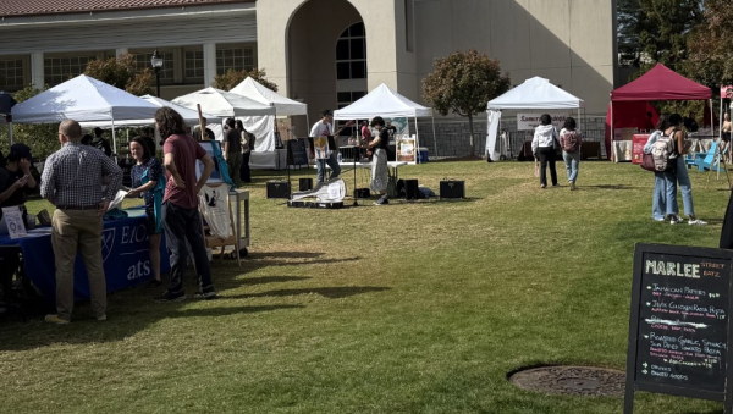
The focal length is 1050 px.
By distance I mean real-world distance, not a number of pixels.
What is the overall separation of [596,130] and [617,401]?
1461 inches

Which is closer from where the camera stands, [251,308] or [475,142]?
[251,308]

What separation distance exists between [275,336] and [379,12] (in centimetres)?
3502

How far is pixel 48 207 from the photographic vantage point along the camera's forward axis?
22.1 metres

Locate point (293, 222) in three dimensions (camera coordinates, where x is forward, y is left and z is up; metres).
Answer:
(17.36, 1.20, -0.26)

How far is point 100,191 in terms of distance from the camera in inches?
362

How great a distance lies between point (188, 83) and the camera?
47.6 m

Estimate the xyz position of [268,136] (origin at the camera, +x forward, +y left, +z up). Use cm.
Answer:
(3581, 336, 242)

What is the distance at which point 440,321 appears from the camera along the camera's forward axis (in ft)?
29.3

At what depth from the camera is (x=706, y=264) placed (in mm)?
5633

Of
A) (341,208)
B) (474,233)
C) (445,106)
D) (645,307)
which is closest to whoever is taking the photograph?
(645,307)

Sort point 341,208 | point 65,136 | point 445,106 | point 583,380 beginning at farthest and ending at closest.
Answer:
point 445,106
point 341,208
point 65,136
point 583,380

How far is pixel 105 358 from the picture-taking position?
7988mm

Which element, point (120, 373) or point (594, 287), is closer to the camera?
point (120, 373)

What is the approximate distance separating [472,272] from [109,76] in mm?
32441

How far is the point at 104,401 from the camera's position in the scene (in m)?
6.80

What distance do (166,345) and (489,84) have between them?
32628 millimetres

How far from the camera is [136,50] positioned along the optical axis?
47.4 metres

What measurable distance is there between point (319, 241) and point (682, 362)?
947cm

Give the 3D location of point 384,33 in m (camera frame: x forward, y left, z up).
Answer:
(42.38, -0.72, 7.01)

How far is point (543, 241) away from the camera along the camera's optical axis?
14.0m

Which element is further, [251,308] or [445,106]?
[445,106]

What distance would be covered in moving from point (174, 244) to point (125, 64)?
112 feet
